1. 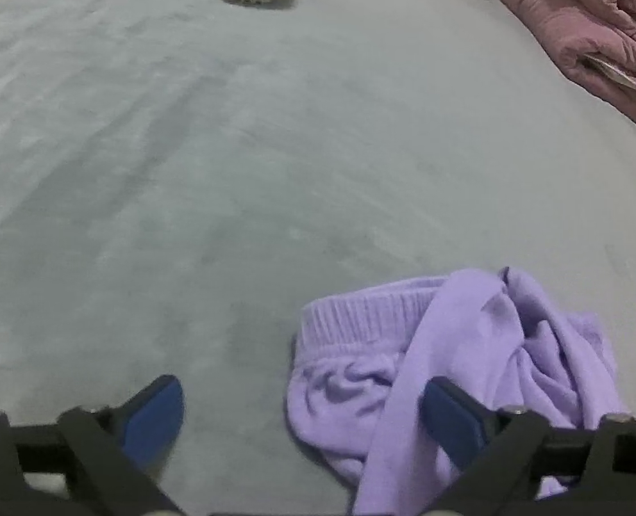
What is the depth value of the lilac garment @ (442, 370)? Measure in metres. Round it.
0.15

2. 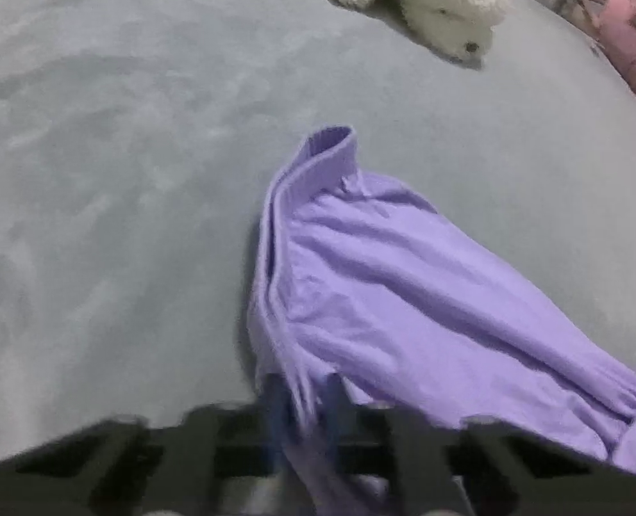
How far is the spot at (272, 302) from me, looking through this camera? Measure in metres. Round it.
0.17

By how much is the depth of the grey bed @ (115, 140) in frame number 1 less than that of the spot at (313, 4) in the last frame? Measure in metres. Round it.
0.21

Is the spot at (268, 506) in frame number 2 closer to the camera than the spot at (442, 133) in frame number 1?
Yes

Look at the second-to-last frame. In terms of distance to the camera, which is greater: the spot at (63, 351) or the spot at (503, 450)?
spot at (63, 351)

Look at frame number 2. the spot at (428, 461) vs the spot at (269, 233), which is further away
spot at (269, 233)

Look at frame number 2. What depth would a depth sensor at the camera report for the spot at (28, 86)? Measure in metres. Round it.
0.22

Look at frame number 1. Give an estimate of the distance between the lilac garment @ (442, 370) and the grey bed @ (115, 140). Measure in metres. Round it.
0.19

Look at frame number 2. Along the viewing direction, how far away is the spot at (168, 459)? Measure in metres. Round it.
0.07

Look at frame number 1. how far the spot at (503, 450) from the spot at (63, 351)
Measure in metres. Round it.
0.14

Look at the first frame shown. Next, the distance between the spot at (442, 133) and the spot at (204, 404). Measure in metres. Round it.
0.29

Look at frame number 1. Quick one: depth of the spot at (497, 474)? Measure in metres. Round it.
0.07

